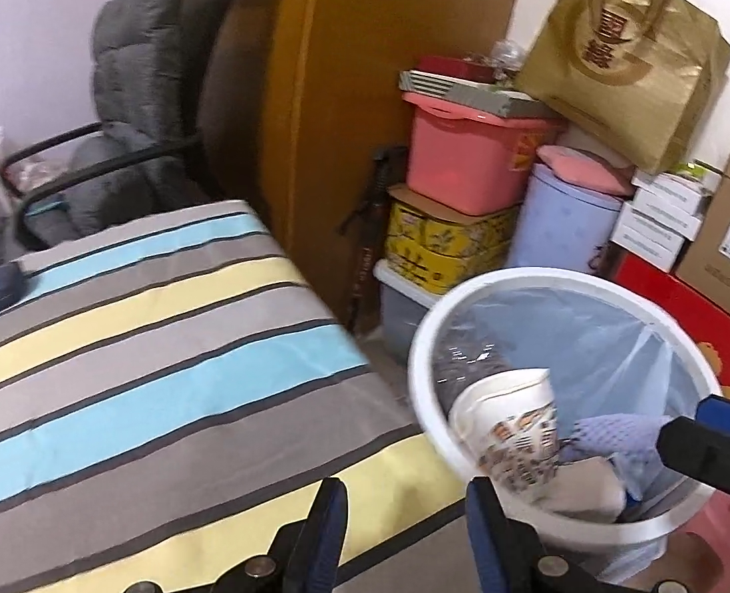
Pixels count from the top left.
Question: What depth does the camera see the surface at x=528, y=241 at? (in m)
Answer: 0.748

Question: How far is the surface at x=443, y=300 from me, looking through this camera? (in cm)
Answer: 31.0

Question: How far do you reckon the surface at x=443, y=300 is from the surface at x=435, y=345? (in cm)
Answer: 4.5

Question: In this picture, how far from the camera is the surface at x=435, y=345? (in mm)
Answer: 279

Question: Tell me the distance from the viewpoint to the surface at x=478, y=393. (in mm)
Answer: 237

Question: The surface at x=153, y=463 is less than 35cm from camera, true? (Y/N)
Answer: Y

